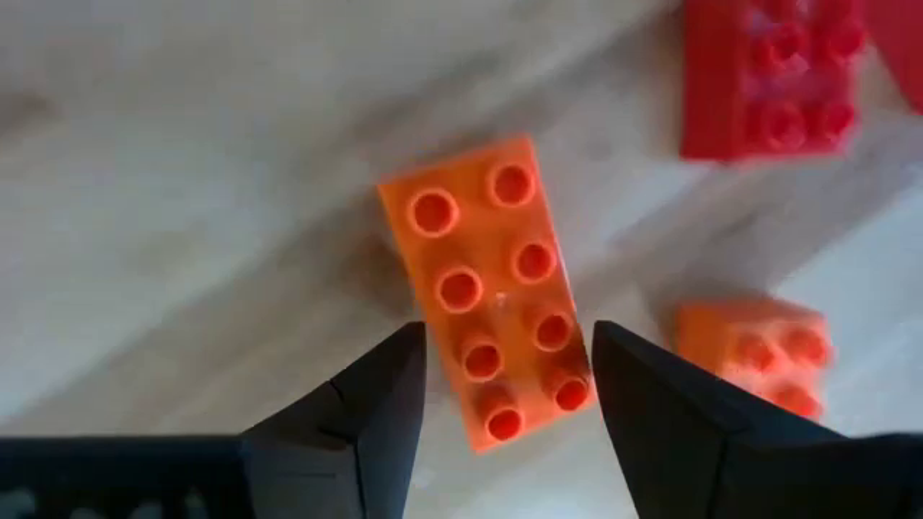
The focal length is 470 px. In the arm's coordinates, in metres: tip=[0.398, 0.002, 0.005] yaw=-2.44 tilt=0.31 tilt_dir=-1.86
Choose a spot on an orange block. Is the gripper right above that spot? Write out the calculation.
Orange block: pixel (488, 289)
Where the gripper would land: (514, 340)
Offset right in the image ≈ -0.009 m
Offset up in the image ≈ 0.014 m
Image right, in the arm's axes = (cos(yaw), sin(yaw)) = (cos(-2.44), sin(-2.44)) = (-0.764, -0.645)
Image up, in the arm's axes = (-sin(yaw), cos(yaw)) = (0.645, -0.764)
Move = offset right × image right + offset up × image up = -0.009 × (-0.764, -0.645) + 0.014 × (0.645, -0.764) = (0.016, -0.005) m
Target = tip + move = (0.398, 0.002) + (0.016, -0.005) = (0.414, -0.003) m
Length of the move = √(0.016² + (-0.005)²) = 0.017 m
Lined up (within 0.02 m)? 0.017 < 0.02, so yes
